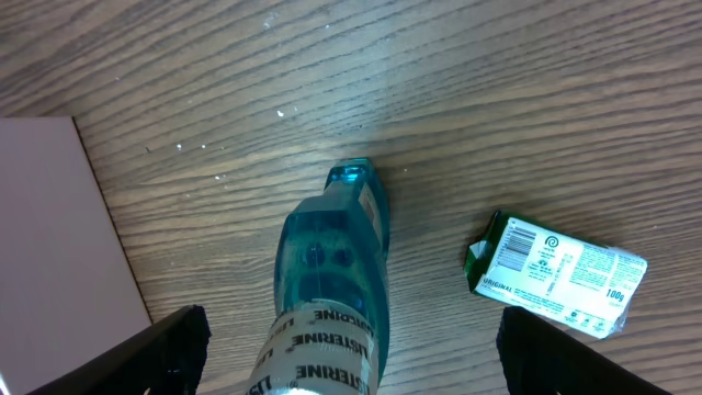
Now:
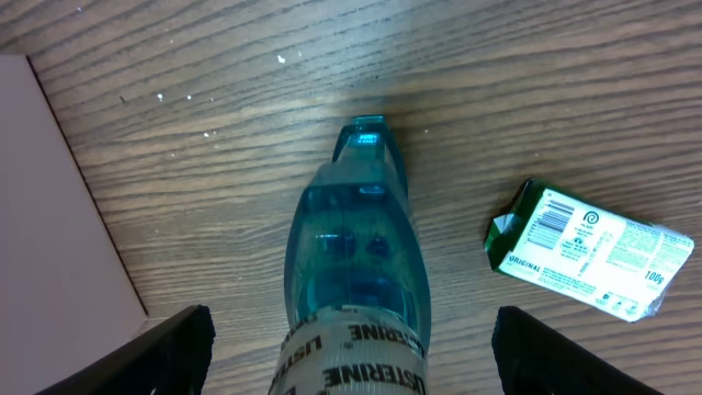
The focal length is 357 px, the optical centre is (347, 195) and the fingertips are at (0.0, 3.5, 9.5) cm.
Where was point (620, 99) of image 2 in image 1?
[570, 138]
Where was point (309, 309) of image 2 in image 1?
[288, 304]
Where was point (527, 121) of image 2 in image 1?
[492, 159]
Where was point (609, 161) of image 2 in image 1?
[568, 192]
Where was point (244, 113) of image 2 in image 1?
[249, 159]
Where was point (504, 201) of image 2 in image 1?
[478, 230]
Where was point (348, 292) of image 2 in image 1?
[318, 290]
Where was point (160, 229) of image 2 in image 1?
[176, 262]
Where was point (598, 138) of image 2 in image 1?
[556, 172]
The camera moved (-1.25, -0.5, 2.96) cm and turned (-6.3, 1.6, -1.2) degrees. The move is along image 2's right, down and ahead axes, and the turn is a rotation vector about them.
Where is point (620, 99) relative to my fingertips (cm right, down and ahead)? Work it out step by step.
In image 1: (570, 138)
Lens distortion: small
Corrected for the turn = (570, 138) rotated by (6.3, -1.6, 1.2) degrees = (563, 103)
Disparity in x = 563 − 620 = -57 px
Pixels from centre = 563 − 347 = 216 px
Depth = (focal length × move right − pixels from centre × move ahead) ÷ disparity = (357 × (-1.25) − 216 × 2.96) ÷ (-57) = (-446.25 − 639.36) ÷ (-57) = -1085.61 ÷ (-57) = 19.0 cm
Right of the camera ≈ 14.7 cm
Down from the camera ≈ -5.2 cm
Offset = (right, down, depth) − fingertips = (14.7, -5.2, 19.0) − (0.0, 3.5, 9.5) = (14.7, -8.7, 9.5) cm
Between the fingers? no
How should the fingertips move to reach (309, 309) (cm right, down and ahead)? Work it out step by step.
In image 1: (288, 304)
Lens distortion: small
Corrected for the turn = (288, 304) rotated by (6.3, -1.6, 1.2) degrees = (278, 261)
Disparity in y = 261 − 309 = -48 px
Pixels from centre = 261 − 195 = 66 px
Depth = (focal length × move down − pixels from centre × move ahead) ÷ disparity = (357 × (-0.5) − 66 × 2.96) ÷ (-48) = (-178.5 − 195.36) ÷ (-48) = -373.86 ÷ (-48) = 7.8 cm
Right of the camera = (x − centre x) × depth ÷ focal length = (309 − 347) × 7.8 ÷ 357 = -0.8 cm
Down from the camera = (y − centre y) × depth ÷ focal length = (309 − 195) × 7.8 ÷ 357 = 2.5 cm
Offset = (right, down, depth) − fingertips = (-0.8, 2.5, 7.8) − (0.0, 3.5, 9.5) = (-0.8, -1.0, -1.7) cm
Between the fingers? maybe
